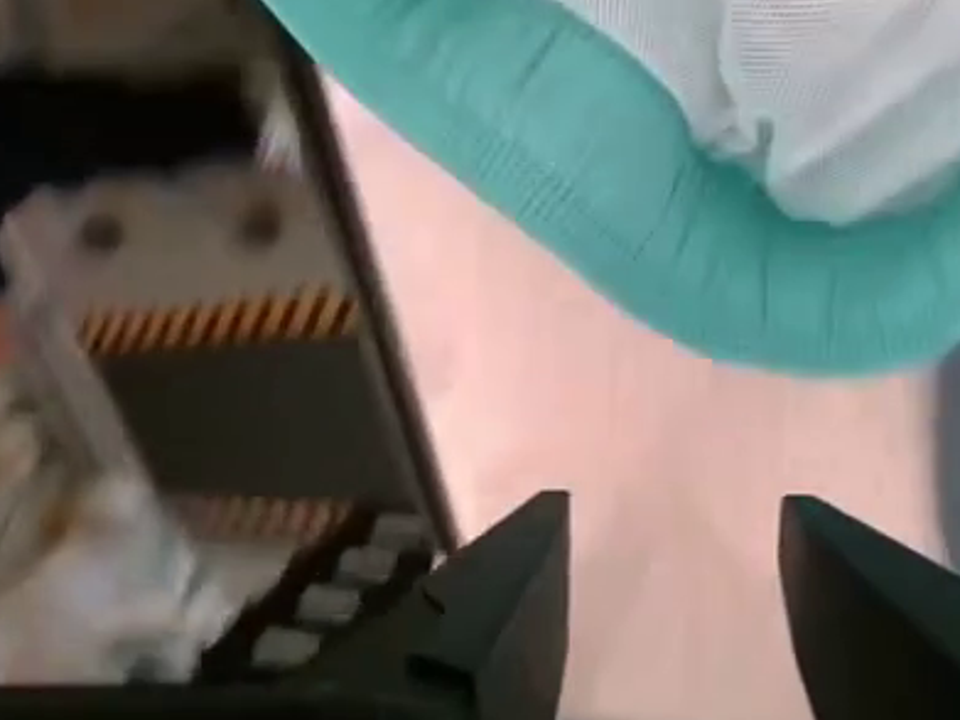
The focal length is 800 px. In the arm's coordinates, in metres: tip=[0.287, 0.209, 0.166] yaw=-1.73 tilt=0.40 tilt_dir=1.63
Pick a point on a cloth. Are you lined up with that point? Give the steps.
Cloth: at (870, 67)
Spot straight below the gripper: (830, 253)
Offset right in the picture ≈ 0.005 m
Offset up in the picture ≈ 0.051 m
Picture right, in the arm's axes = (cos(yaw), sin(yaw)) = (cos(-1.73), sin(-1.73)) = (-0.159, -0.987)
Picture up, in the arm's axes = (-sin(yaw), cos(yaw)) = (0.987, -0.159)
Move = offset right × picture right + offset up × picture up = 0.005 × (-0.159, -0.987) + 0.051 × (0.987, -0.159) = (0.050, -0.013) m
Target = tip + move = (0.287, 0.209) + (0.050, -0.013) = (0.337, 0.196) m
Length of the move = √(0.050² + (-0.013)²) = 0.052 m
Lined up (within 0.02 m)? 0.052 ≥ 0.02, so no
